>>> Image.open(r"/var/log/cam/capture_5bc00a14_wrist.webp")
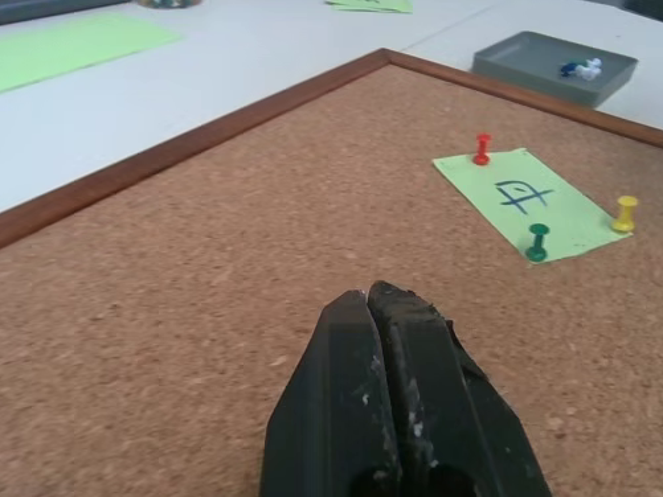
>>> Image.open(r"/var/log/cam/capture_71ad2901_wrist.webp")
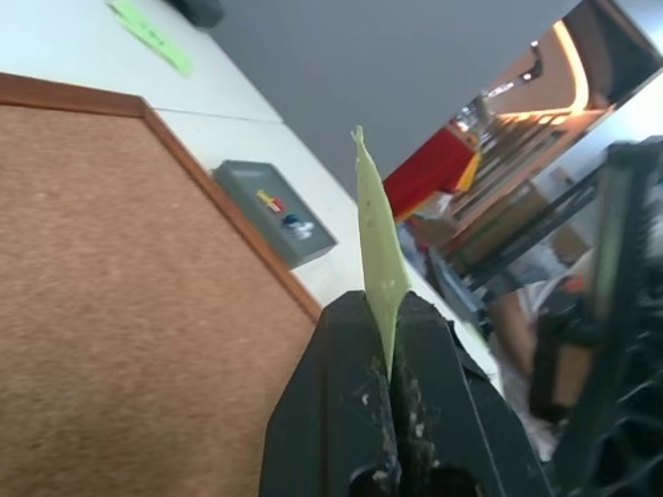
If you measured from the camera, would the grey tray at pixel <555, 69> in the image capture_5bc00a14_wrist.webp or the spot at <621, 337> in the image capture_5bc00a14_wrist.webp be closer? The spot at <621, 337> in the image capture_5bc00a14_wrist.webp is closer.
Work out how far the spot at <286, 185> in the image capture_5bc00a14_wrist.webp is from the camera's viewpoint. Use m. 0.221 m from the camera.
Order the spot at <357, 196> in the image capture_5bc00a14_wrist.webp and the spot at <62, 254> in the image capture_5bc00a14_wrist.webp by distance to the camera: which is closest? Should be the spot at <62, 254> in the image capture_5bc00a14_wrist.webp.
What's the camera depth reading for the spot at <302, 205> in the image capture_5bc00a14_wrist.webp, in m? Somewhere near 0.210 m.
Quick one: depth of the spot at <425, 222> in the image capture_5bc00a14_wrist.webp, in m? Looks like 0.205 m.
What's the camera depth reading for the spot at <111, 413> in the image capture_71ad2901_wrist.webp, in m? Close to 0.149 m.
